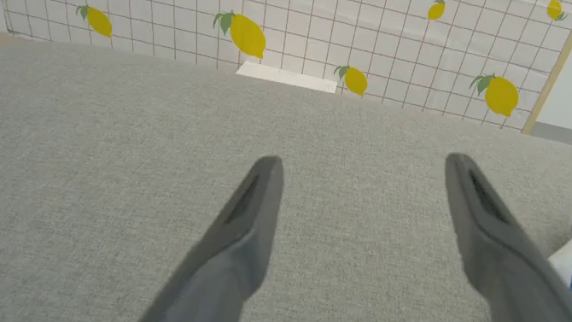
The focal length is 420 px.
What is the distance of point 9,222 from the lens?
0.828ft

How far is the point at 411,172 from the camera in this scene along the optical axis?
1.075 feet

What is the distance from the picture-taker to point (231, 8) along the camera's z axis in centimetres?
90.0

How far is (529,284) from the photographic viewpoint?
0.219 ft

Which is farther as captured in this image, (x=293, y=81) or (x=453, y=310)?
(x=293, y=81)

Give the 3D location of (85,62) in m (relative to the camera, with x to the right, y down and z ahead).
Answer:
(-0.193, -0.096, 0.428)

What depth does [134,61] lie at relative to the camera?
447 millimetres

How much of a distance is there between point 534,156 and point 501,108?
57.8cm

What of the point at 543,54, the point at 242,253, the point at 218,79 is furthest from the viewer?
the point at 543,54

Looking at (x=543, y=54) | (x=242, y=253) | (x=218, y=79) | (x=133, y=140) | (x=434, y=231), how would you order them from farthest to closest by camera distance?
(x=543, y=54), (x=218, y=79), (x=133, y=140), (x=434, y=231), (x=242, y=253)

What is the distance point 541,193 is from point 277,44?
70.5 centimetres

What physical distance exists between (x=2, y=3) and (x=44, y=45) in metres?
0.70

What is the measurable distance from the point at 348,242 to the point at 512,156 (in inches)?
8.64

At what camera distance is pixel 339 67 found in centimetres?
92.5

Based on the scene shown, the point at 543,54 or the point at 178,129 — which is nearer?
the point at 178,129

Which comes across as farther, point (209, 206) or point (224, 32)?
point (224, 32)

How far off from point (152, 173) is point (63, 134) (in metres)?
0.08

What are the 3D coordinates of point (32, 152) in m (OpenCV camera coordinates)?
(-0.169, -0.007, 0.304)

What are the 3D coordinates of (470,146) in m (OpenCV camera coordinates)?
(0.175, -0.014, 0.377)

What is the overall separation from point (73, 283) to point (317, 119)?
0.23m

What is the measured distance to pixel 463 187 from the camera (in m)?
0.09

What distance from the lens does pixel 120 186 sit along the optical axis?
28.2cm

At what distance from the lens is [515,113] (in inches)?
35.24
